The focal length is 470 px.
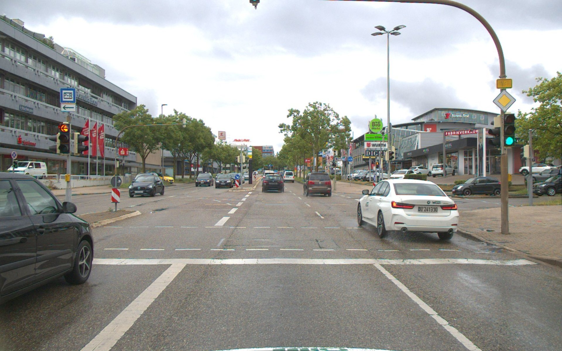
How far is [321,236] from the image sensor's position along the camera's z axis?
11.5 m

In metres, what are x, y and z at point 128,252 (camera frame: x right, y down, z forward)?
(-2.94, 1.42, 8.84)

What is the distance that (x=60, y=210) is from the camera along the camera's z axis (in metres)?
5.86

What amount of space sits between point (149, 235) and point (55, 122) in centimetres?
6245

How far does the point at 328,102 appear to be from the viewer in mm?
60149

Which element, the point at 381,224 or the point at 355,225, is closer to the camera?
the point at 381,224

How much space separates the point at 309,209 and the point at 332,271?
12343mm

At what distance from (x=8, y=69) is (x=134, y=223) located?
48407 millimetres

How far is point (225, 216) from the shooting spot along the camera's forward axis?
16.6 metres

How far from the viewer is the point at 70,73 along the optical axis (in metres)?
71.2

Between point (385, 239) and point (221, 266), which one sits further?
point (385, 239)

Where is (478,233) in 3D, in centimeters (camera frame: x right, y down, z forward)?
(501, 151, 1227)

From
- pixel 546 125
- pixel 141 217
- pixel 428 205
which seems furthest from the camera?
pixel 546 125

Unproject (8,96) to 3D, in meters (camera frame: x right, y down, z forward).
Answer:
(-32.18, -8.49, 54.88)

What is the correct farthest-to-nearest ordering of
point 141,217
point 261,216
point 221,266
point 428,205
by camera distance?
1. point 261,216
2. point 141,217
3. point 428,205
4. point 221,266

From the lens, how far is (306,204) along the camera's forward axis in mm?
22980

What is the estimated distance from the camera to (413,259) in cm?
870

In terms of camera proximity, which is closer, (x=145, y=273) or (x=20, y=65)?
(x=145, y=273)

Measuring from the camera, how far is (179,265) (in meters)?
7.63

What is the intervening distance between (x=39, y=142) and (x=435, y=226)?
2348 inches

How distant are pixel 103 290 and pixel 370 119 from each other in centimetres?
5801

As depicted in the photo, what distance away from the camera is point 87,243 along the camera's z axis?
6.51 metres

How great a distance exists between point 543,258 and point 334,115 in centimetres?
5214
